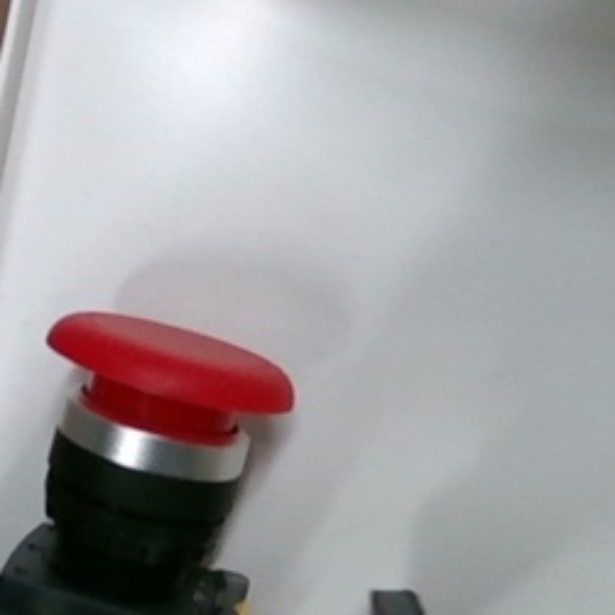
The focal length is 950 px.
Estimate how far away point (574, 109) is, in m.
0.16
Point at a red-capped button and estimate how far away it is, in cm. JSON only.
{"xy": [167, 381], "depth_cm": 14.1}
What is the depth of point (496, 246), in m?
0.17
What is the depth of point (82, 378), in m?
0.17
